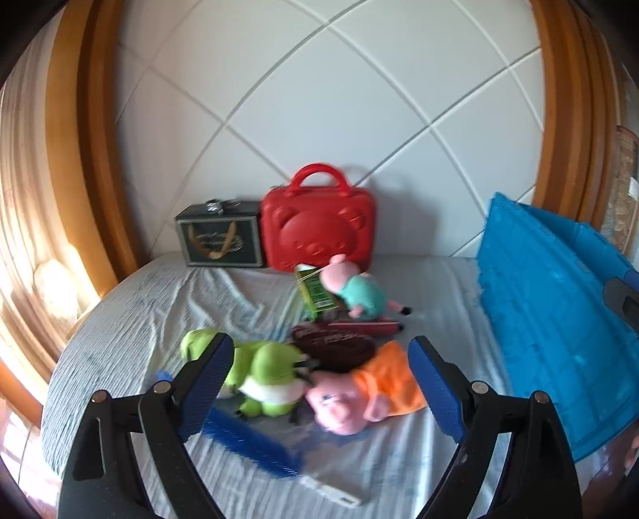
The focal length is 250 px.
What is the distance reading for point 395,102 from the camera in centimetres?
54.3

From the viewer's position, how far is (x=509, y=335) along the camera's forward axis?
0.36 metres

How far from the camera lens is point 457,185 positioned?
2.161 feet

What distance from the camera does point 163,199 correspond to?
0.72 meters

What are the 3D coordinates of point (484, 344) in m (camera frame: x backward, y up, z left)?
(-0.459, -0.173, -0.387)

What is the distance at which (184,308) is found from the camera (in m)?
0.57

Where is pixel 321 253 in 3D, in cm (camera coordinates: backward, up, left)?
(-61.7, 4.2, -0.6)

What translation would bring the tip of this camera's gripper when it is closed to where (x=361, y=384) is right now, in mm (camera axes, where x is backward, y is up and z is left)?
(-208, -138, -65)

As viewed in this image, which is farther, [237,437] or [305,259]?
[305,259]

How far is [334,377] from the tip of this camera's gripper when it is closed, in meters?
0.26

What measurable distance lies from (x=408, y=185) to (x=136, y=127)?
94.4 centimetres

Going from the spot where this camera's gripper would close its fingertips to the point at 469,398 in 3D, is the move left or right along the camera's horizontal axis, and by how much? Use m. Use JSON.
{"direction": "right", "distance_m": 0.053}

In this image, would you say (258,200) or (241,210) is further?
(258,200)

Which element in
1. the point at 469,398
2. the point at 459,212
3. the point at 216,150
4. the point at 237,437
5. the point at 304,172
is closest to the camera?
the point at 469,398

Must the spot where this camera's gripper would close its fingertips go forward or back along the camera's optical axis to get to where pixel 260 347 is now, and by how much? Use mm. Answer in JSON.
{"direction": "forward", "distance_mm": 202}

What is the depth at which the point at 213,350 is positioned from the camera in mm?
95

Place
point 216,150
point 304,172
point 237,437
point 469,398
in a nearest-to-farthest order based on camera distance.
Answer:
point 469,398 → point 237,437 → point 304,172 → point 216,150

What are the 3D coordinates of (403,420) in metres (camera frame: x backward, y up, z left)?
(-0.341, -0.254, -0.143)

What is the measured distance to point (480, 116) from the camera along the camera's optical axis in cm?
52.2

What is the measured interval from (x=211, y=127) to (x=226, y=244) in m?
0.37

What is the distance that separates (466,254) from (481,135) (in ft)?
1.42

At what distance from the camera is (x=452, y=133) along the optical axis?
57.0cm

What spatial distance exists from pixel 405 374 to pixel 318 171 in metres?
0.49

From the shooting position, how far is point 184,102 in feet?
1.77

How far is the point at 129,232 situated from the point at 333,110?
81.2 cm

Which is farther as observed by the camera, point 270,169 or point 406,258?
point 406,258

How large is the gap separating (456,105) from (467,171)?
0.22m
